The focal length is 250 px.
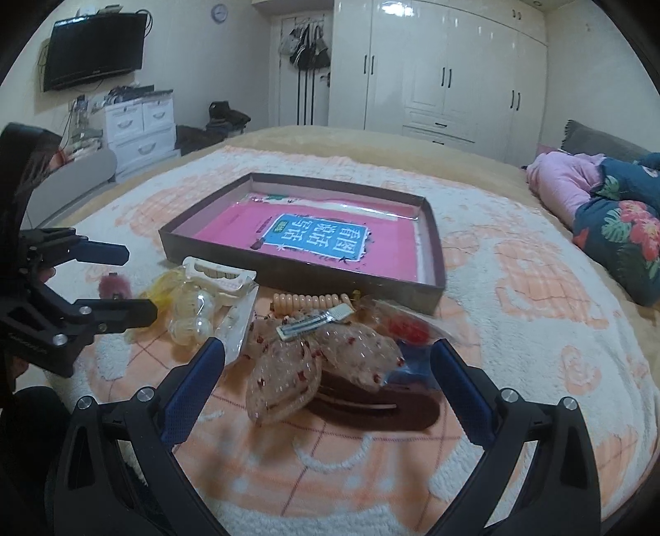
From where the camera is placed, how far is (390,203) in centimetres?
38.1

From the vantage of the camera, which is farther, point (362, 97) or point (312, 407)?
point (362, 97)

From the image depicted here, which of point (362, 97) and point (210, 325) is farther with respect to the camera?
point (362, 97)

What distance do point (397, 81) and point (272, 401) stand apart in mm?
2793

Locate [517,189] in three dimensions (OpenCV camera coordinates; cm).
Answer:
(74.2, -31.7, 74.3)

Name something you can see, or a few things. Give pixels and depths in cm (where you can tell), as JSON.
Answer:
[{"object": "sheer spotted bow clip", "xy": [318, 359], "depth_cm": 12.1}, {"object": "peach coil hair tie", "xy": [309, 299]}, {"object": "dark brown hair clip", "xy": [371, 408], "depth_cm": 13.1}, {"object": "white comb clip", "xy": [219, 276], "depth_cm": 21.3}]

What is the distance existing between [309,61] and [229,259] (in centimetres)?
333.2

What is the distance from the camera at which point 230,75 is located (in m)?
1.954

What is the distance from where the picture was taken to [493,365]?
0.541 ft

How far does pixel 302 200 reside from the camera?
0.401 meters

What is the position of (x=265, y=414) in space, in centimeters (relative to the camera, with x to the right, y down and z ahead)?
(-2.9, 6.6, 10.1)

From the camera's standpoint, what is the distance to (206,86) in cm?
172.1

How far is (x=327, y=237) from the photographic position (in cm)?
30.7

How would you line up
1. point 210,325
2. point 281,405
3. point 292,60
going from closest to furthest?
point 281,405 < point 210,325 < point 292,60

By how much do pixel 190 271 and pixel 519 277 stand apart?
38.1 centimetres

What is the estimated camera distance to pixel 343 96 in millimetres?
2194

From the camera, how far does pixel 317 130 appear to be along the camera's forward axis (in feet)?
4.326

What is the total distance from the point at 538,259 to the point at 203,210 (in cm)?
51.8
